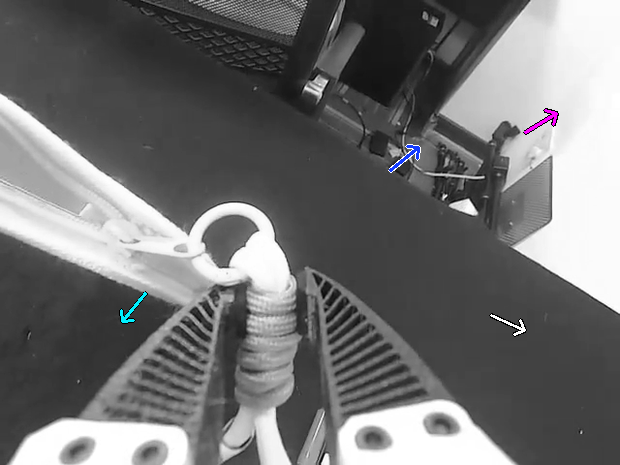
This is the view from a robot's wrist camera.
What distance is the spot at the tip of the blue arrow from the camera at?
Approximately 1.820 m.
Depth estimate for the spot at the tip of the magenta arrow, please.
Approximately 1.447 m.
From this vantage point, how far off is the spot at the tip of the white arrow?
Approximately 0.422 m.
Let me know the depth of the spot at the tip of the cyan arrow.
Approximately 0.304 m.
